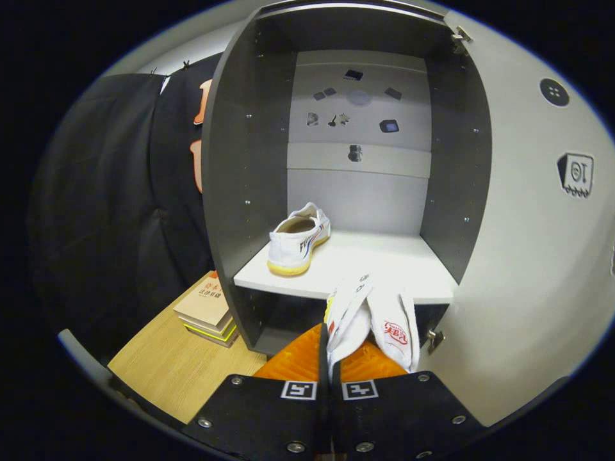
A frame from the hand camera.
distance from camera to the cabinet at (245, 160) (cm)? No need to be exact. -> ~32 centimetres
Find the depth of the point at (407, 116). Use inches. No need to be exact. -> ~16 inches
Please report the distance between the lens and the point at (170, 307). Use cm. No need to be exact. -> ~59 centimetres
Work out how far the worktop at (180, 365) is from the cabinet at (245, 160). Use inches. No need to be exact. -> ~23 inches
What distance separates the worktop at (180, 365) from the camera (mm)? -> ~361 millimetres
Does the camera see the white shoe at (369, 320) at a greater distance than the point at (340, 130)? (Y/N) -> N
